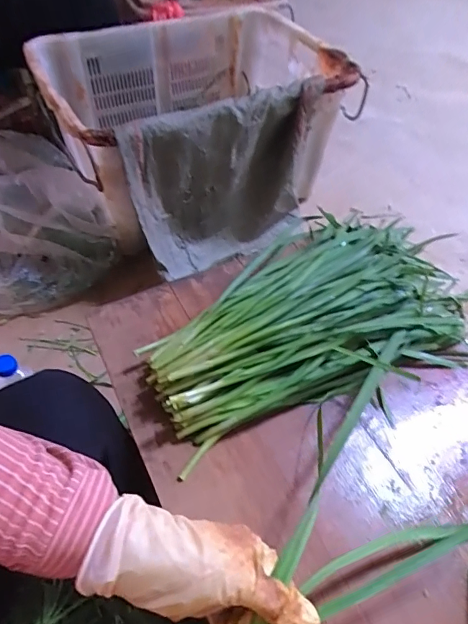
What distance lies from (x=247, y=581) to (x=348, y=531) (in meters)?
0.16

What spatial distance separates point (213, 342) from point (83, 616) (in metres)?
0.44

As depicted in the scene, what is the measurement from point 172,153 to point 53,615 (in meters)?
0.76

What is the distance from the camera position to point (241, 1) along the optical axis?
1284 millimetres

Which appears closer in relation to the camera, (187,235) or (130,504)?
(130,504)

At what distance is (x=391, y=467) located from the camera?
0.46 meters

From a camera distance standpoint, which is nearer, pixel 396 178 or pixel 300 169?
pixel 300 169

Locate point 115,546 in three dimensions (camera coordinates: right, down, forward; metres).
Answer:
(-0.077, 0.151, 0.279)

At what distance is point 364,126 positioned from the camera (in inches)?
58.71

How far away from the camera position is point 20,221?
3.154 ft

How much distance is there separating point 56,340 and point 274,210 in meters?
0.62

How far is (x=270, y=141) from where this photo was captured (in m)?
0.97

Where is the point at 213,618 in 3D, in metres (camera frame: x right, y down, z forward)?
(-0.016, 0.233, 0.329)

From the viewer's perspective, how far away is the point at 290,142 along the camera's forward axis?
978mm

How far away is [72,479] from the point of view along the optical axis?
0.29 m

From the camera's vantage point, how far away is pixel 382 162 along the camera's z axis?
1.48 metres

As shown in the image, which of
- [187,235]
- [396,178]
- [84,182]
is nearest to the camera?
[84,182]

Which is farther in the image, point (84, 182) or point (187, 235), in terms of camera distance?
point (187, 235)

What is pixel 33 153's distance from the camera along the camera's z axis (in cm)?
110.3

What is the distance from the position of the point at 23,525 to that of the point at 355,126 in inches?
59.76

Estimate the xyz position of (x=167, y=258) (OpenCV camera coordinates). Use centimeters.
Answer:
(-15.7, -12.6, 101.6)

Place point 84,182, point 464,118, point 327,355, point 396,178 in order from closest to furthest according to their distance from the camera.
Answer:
point 327,355 < point 84,182 < point 396,178 < point 464,118

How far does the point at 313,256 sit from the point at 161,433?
29.1 centimetres
